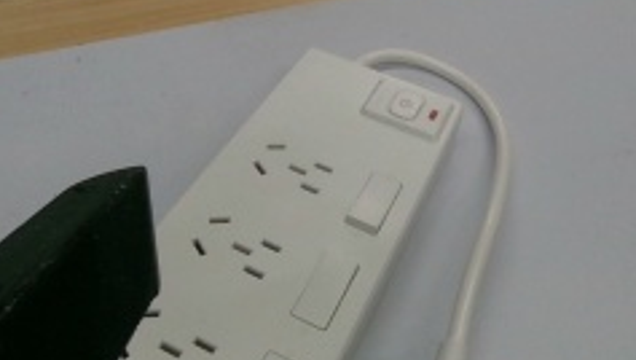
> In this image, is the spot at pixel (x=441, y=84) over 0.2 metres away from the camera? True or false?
True.
